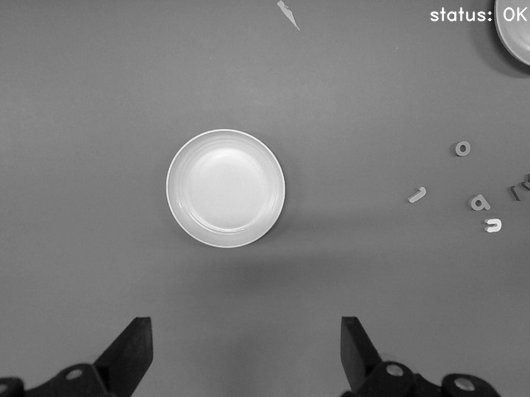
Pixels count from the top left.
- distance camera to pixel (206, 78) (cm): 52.6
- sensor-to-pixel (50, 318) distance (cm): 59.9
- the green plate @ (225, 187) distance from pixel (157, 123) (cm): 15.8
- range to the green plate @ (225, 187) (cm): 54.7
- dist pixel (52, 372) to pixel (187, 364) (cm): 26.5
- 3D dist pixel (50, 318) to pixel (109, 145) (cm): 35.0
